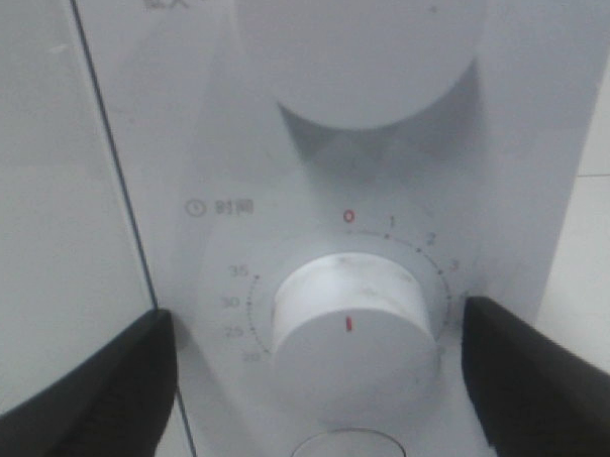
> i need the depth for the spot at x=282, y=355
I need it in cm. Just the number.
10.7
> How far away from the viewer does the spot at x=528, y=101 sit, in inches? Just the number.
3.6
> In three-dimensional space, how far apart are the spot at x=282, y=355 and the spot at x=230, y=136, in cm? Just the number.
4.6
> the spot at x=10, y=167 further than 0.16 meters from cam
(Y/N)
N.
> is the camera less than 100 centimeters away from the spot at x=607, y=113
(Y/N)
Y.
